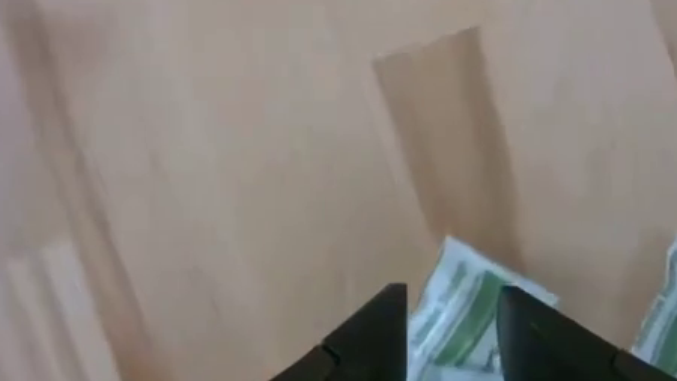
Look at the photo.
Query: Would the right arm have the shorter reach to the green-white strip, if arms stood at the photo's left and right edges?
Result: yes
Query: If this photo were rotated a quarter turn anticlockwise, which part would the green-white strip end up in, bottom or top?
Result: top
